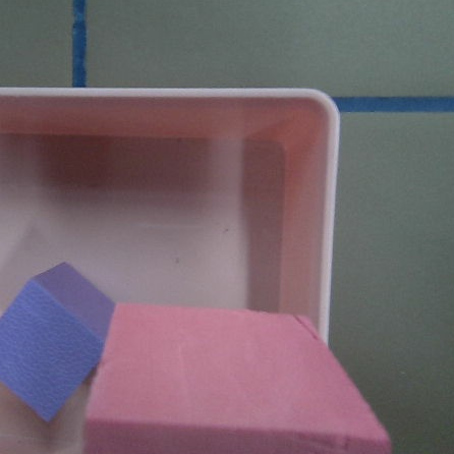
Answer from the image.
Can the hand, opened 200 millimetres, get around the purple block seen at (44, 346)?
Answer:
yes
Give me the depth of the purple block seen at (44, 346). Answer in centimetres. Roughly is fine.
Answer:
27
